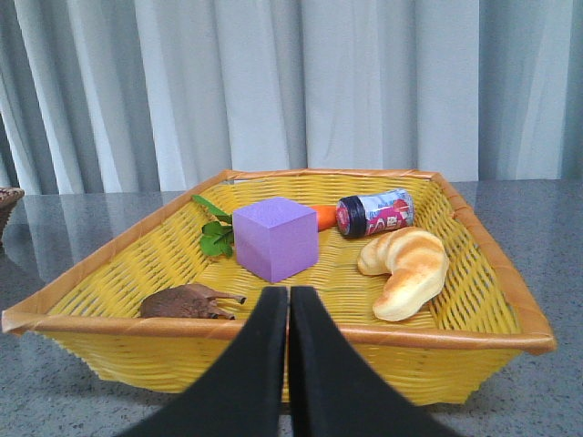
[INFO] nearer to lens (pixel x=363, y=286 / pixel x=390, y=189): pixel x=363, y=286
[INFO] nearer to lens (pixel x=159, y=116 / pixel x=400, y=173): pixel x=400, y=173
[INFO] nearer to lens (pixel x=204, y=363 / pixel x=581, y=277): pixel x=204, y=363
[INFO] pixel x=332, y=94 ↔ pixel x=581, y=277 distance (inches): 16.3
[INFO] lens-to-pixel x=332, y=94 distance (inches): 27.1
